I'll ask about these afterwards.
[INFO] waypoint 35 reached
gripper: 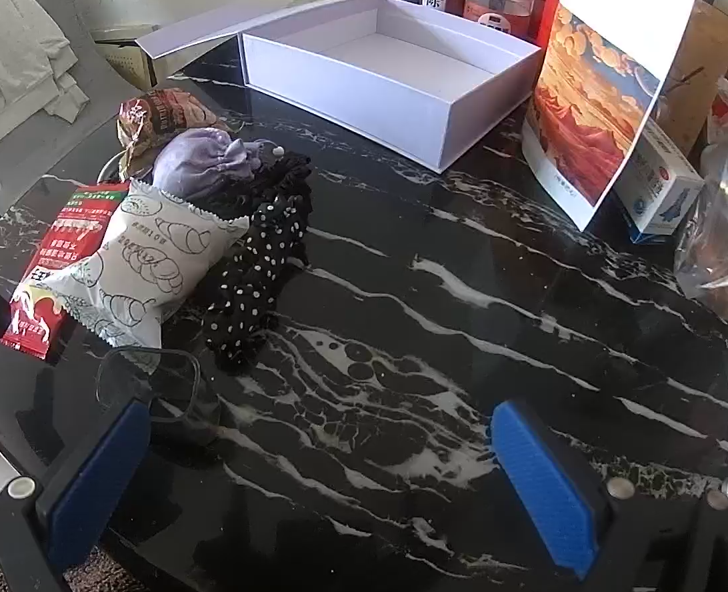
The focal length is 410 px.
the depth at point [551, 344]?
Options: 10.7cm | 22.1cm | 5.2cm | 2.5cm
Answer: 22.1cm
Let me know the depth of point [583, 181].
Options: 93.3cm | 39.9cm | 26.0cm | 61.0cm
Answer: 26.0cm
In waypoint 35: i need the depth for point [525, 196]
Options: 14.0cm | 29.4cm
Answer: 29.4cm
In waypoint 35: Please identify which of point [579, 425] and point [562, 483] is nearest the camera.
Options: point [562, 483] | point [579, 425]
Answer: point [562, 483]
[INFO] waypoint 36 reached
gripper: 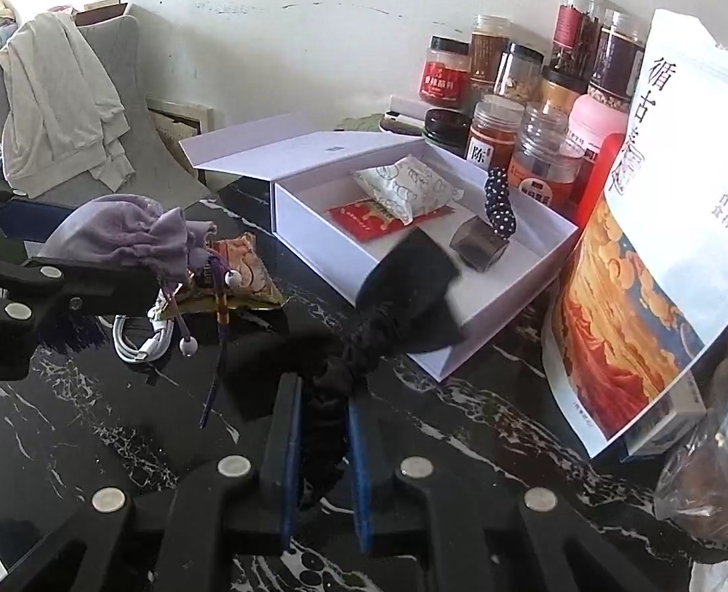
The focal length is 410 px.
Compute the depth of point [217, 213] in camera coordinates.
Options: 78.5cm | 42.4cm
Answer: 42.4cm
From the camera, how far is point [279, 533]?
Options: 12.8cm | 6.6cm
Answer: 6.6cm
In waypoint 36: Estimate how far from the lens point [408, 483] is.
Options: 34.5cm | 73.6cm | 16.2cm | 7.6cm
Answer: 7.6cm
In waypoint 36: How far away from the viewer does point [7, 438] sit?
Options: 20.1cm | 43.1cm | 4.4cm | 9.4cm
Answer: 20.1cm
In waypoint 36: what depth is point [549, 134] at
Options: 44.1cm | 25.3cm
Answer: 44.1cm
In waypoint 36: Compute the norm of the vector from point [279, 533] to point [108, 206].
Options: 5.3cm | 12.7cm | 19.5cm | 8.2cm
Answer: 12.7cm
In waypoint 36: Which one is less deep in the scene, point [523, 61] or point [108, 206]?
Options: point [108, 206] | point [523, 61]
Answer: point [108, 206]
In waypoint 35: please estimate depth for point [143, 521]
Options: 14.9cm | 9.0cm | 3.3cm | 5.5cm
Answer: 14.9cm
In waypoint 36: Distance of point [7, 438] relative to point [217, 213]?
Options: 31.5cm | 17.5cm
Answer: 31.5cm
